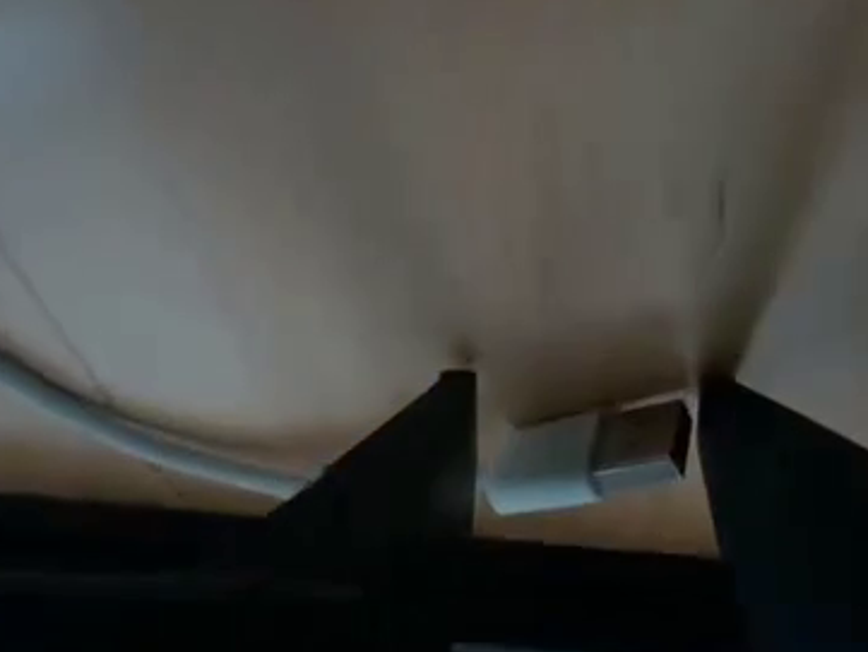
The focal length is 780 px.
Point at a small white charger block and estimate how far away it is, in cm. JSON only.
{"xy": [583, 458], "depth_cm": 11.0}
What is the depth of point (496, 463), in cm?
12.2
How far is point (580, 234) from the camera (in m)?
0.094
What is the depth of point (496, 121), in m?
0.083
